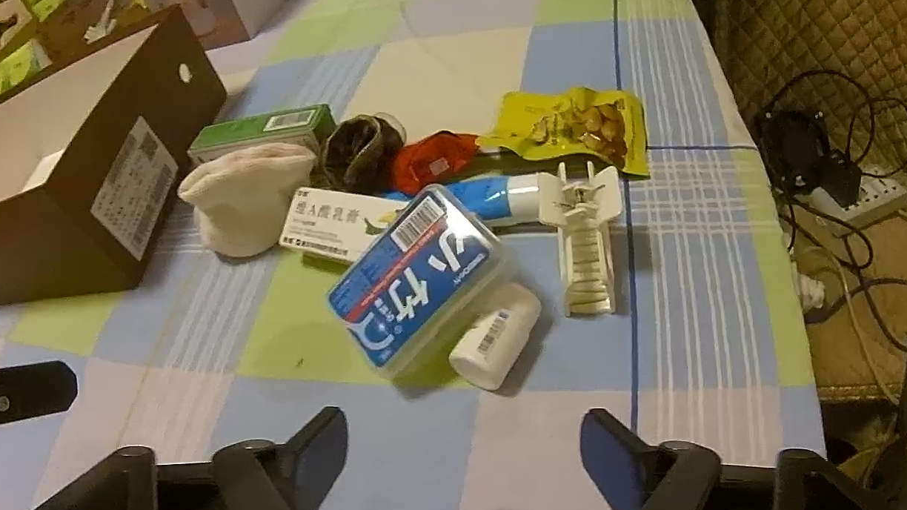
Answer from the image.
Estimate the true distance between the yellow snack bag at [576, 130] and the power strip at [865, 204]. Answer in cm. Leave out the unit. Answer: 52.8
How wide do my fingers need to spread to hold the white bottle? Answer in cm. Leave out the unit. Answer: 2.5
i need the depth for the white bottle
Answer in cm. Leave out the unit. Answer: 24.6
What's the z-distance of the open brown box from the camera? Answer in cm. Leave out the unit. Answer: 28.7
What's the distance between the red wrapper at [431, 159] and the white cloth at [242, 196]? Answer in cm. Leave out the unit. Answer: 11.9
